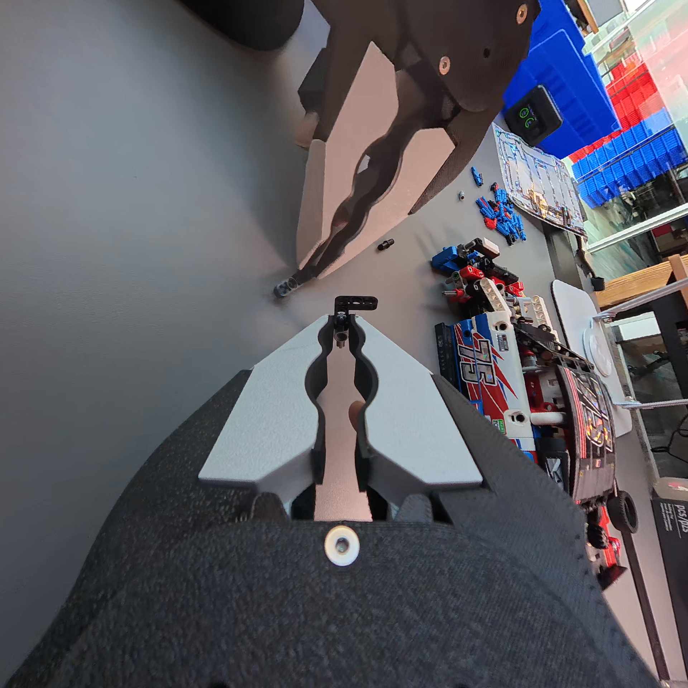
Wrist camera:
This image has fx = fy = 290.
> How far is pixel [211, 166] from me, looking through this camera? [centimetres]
Around 16 cm.
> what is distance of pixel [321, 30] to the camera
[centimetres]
Roughly 25 cm.
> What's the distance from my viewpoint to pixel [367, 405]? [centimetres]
Pixel [367, 405] sits about 9 cm away.
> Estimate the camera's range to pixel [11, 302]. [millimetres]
Depth: 102 mm.
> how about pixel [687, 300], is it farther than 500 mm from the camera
Yes
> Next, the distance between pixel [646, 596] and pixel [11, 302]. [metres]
Approximately 0.59 m.
